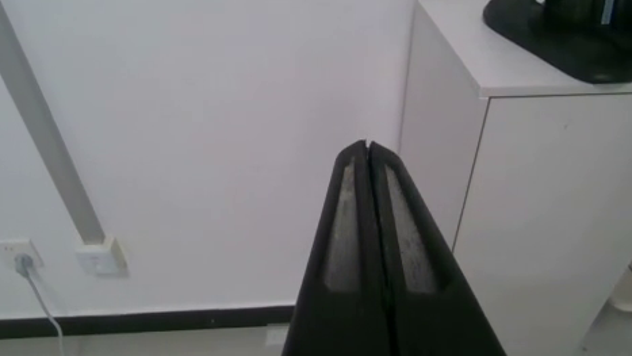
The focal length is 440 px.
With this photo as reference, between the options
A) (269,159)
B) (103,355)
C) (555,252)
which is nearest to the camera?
(555,252)

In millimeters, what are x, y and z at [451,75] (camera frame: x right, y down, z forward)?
(126, -97, 412)

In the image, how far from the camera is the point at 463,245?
43.9cm

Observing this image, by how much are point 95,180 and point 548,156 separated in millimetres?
619

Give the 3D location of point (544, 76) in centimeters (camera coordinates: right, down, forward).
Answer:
(18.3, -8.2, 35.0)

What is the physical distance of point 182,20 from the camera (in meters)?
0.541

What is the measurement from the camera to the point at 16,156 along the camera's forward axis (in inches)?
25.76

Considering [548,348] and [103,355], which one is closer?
[548,348]

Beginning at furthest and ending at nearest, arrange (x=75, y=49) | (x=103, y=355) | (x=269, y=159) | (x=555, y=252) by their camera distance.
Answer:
(x=103, y=355), (x=269, y=159), (x=75, y=49), (x=555, y=252)

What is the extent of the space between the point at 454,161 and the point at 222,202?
419 mm

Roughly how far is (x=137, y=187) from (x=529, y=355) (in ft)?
2.060

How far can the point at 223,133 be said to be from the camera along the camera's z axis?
0.643 m

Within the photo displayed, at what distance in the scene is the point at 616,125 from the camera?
0.361 metres

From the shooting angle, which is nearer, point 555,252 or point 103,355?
point 555,252

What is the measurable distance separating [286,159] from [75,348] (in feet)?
2.033

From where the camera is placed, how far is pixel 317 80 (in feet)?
1.964

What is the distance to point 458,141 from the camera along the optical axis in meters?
0.405

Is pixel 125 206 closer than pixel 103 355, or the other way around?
pixel 125 206

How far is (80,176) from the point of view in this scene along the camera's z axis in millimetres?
678

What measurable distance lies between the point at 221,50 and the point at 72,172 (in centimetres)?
30.2

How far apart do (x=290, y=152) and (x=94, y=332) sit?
0.596m

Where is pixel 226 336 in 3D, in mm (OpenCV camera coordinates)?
(-183, 324, 916)

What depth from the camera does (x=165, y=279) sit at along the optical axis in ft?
2.749
